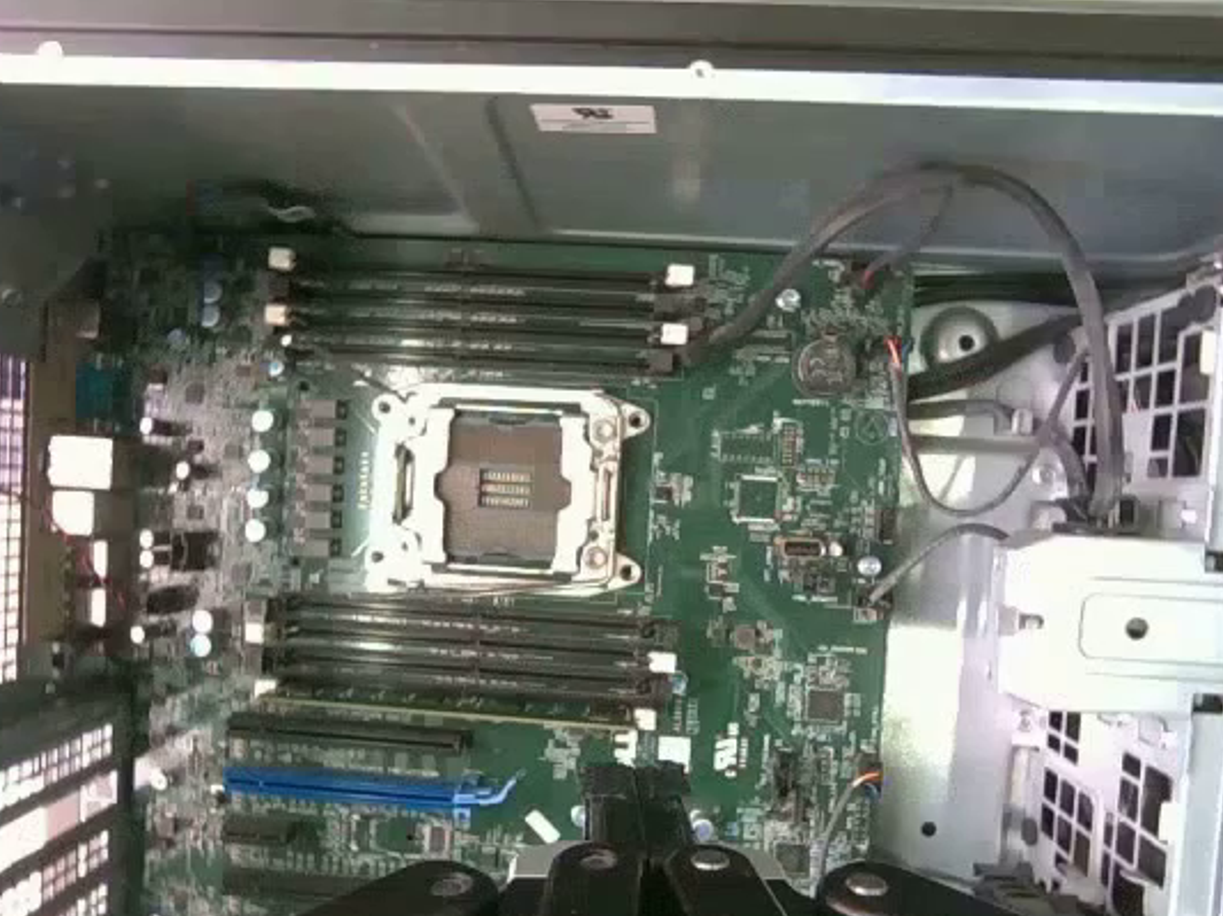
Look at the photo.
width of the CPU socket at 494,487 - 9.1 cm
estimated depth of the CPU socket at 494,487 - 33.2 cm
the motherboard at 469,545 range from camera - 33.4 cm
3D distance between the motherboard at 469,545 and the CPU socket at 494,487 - 2.3 cm
